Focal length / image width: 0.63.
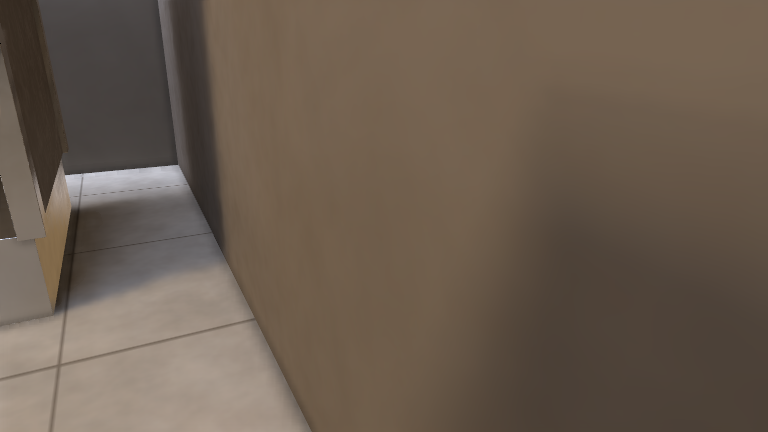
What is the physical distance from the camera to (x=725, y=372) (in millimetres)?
225

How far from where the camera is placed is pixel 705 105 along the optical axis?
21.6cm

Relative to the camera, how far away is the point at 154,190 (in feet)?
6.992

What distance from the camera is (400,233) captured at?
48.5cm

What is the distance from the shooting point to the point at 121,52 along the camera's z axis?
7.321ft

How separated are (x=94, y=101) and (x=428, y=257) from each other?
2.326m

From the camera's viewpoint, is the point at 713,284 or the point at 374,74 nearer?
the point at 713,284

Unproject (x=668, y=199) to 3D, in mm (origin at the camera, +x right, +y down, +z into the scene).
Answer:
(137, -8, 237)

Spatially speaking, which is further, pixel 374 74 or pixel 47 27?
pixel 47 27

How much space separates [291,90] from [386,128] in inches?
11.63

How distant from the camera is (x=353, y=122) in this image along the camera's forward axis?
545mm

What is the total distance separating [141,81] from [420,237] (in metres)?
2.287

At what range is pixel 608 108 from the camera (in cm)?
25.9

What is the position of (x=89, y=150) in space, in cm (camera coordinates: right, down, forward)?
(-137.7, -30.6, 230.3)

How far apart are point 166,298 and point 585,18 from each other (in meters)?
1.302

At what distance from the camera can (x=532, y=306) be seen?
33.3cm

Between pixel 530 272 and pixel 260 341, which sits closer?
pixel 530 272

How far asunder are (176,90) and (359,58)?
5.992ft

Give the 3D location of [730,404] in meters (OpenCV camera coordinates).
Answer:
(0.158, 0.086, 0.225)

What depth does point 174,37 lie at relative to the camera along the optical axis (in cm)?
187.7

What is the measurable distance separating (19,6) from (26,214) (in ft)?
2.274

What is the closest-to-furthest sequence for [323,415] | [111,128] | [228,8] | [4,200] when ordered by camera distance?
[323,415]
[228,8]
[4,200]
[111,128]

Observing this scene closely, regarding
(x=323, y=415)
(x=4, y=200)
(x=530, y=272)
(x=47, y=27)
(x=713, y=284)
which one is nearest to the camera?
(x=713, y=284)
